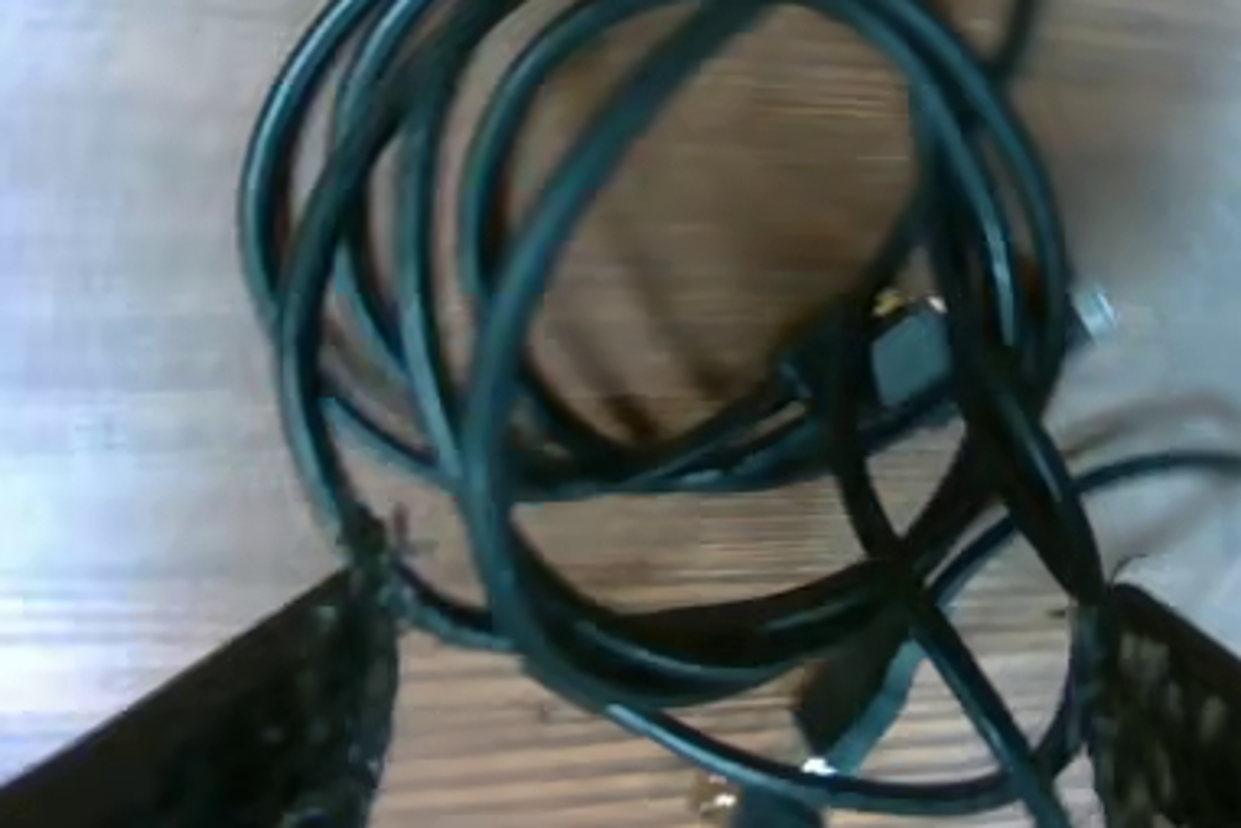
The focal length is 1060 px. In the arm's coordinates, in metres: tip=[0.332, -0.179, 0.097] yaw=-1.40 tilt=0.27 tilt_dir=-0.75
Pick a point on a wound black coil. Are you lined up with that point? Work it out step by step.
Wound black coil: at (978, 288)
Spot straight below the gripper: (623, 268)
Error right in the image ≈ 0.068 m
Error up in the image ≈ -0.006 m
Image right, in the arm's axes = (cos(yaw), sin(yaw)) = (cos(-1.40), sin(-1.40)) = (0.170, -0.985)
Image up, in the arm's axes = (-sin(yaw), cos(yaw)) = (0.985, 0.170)
Move = error right × image right + error up × image up = 0.068 × (0.170, -0.985) + (-0.006) × (0.985, 0.170) = (0.006, -0.068) m
New position = tip + move = (0.332, -0.179) + (0.006, -0.068) = (0.338, -0.247) m
Length of the move = √(0.006² + (-0.068)²) = 0.068 m
Lined up (within 0.02 m)? 0.068 ≥ 0.02, so no
